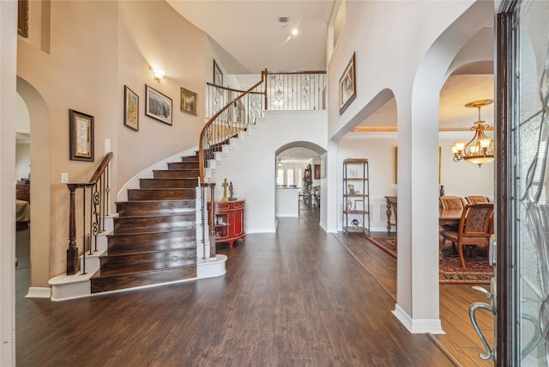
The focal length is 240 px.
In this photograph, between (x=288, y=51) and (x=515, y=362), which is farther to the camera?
(x=288, y=51)

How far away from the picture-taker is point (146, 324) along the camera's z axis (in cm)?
213

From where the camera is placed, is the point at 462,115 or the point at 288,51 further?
the point at 288,51

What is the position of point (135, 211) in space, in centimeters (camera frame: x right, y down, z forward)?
(-203, 41, 349)

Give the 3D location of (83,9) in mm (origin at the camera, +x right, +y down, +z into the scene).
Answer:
(-2504, -2274, 3145)

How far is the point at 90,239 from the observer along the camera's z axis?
9.89 feet

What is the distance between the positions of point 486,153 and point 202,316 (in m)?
4.80

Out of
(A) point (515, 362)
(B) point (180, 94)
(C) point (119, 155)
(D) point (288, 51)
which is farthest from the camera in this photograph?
(D) point (288, 51)

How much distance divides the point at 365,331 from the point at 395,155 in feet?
17.1

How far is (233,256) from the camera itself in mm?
4082

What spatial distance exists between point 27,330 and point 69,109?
2.33 metres

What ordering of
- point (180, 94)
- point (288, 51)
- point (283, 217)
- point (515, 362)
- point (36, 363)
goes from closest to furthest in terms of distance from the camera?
point (515, 362)
point (36, 363)
point (180, 94)
point (288, 51)
point (283, 217)

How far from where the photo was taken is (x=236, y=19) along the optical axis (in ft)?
18.4

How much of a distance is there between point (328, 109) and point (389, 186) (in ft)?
8.39

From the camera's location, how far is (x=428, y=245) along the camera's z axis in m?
2.01

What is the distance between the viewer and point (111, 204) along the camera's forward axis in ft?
11.8

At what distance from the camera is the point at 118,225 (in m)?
3.27

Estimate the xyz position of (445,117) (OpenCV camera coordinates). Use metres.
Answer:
(3.26, -1.26, 4.57)

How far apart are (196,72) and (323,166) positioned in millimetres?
4013

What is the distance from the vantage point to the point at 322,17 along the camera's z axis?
5.60 m

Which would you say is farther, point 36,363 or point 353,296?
point 353,296

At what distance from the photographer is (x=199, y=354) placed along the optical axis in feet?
5.77

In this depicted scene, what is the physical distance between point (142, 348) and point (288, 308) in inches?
50.1
